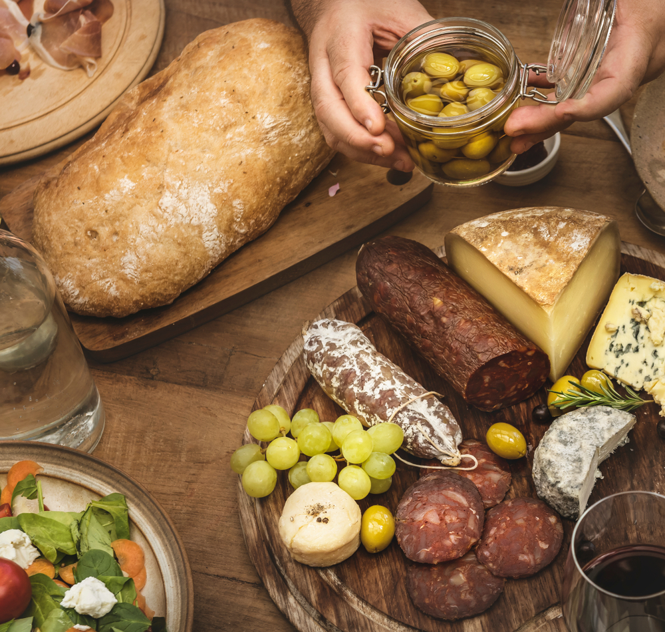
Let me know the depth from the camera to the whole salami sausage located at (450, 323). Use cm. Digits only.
74.6
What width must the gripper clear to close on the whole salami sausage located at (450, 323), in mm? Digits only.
68
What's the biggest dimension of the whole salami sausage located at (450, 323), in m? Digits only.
0.184
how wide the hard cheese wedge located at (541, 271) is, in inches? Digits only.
5.3
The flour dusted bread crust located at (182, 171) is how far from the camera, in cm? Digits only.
82.4
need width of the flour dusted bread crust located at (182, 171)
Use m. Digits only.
0.171
